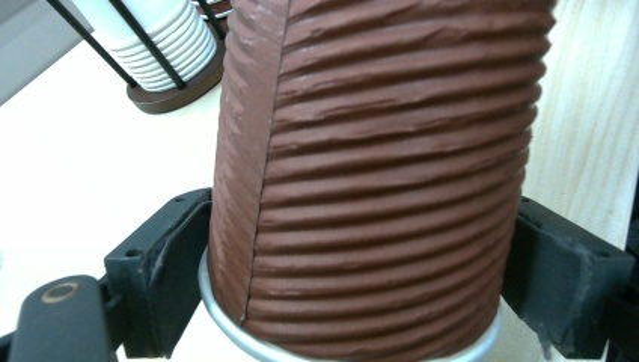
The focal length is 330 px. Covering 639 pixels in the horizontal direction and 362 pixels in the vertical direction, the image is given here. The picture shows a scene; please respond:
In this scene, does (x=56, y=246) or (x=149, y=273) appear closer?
(x=149, y=273)

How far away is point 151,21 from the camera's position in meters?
0.228

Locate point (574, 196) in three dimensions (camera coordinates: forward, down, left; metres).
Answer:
(0.132, 0.006, -0.104)

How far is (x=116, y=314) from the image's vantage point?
0.204 ft

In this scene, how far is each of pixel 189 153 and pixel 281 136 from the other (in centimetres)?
19.9

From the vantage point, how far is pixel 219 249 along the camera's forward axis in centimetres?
6.7

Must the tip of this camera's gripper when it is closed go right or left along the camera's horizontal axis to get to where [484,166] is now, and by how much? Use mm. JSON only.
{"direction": "right", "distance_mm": 18}

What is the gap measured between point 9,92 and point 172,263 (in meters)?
1.773

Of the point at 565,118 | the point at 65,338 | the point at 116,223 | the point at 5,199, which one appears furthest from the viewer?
the point at 5,199

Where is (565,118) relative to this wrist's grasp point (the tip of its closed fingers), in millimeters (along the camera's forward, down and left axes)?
(39, -37, -106)

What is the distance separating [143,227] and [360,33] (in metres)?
0.062

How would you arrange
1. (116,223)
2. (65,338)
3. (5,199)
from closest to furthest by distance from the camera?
(65,338) → (116,223) → (5,199)

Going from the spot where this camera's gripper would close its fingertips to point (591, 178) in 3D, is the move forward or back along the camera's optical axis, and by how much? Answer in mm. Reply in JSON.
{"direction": "forward", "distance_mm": 21}

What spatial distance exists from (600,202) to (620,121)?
0.044m

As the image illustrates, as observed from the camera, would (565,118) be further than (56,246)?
No

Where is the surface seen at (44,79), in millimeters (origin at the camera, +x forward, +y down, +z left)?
(425, -134, 361)

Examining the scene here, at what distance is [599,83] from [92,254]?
299 millimetres

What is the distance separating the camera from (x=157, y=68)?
0.252 metres

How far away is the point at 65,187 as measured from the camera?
0.857 feet

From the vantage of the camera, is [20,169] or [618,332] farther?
[20,169]

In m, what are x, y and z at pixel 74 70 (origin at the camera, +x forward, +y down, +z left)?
(0.406, -0.139, 0.307)

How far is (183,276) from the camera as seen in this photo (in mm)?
75

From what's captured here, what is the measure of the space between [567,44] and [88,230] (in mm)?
315

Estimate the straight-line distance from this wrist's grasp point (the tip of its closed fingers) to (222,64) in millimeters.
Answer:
206

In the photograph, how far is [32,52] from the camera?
1.316 metres

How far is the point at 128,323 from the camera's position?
2.57 inches

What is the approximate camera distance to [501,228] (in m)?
0.061
